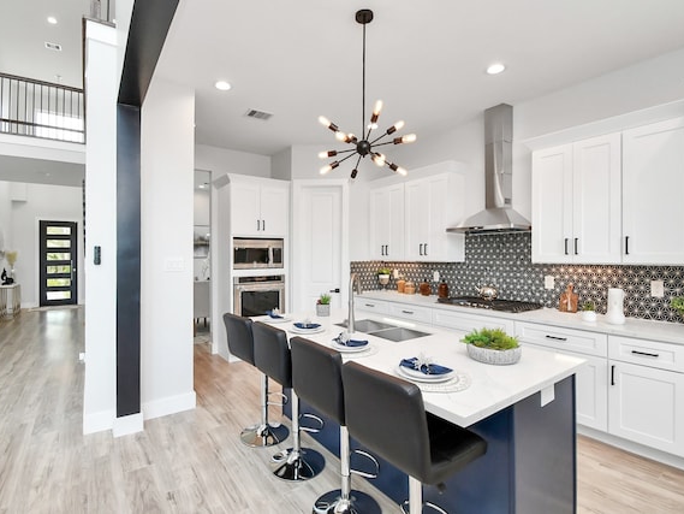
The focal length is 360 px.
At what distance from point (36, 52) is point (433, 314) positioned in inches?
328

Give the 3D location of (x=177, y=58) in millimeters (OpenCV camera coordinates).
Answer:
(-1326, -1593, 2892)

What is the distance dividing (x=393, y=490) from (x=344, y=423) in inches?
26.9

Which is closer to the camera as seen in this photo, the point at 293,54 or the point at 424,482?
the point at 424,482

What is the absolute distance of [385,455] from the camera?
141cm

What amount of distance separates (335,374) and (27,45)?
8.43 meters

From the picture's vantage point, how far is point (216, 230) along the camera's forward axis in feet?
17.0

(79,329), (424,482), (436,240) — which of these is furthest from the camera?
(79,329)

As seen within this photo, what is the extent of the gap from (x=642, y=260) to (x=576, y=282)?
27.9 inches

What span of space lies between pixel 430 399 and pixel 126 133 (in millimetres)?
2879

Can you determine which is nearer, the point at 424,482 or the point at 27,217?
the point at 424,482

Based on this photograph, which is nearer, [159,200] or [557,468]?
[557,468]

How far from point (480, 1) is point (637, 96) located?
1.76 m

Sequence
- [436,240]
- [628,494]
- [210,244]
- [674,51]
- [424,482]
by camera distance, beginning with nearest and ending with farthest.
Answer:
[424,482], [628,494], [674,51], [436,240], [210,244]

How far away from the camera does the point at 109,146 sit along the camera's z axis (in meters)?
2.83

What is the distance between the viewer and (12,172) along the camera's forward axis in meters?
6.23

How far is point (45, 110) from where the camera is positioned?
8.24m

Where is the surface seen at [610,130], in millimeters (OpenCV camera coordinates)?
(2084, -983, 2904)

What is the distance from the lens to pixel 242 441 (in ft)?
8.74

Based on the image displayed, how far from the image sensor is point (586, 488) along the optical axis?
221 centimetres

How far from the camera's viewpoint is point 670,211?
2.62 m

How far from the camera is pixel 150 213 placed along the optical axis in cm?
307

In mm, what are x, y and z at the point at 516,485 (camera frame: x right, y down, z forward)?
(711, 935, 1514)
